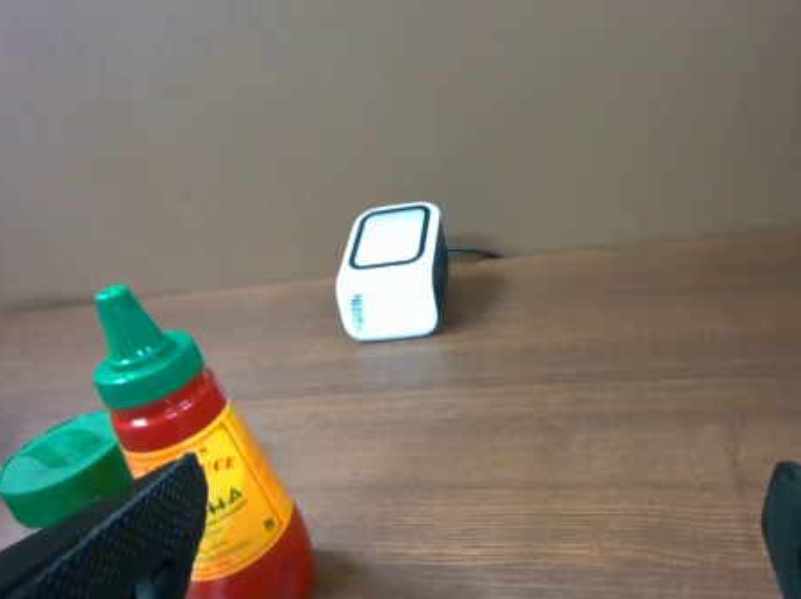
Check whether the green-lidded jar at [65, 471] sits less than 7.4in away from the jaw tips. no
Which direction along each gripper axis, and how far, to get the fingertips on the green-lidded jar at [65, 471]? left: 8.5in, then down: 5.6in, then forward: 6.0in
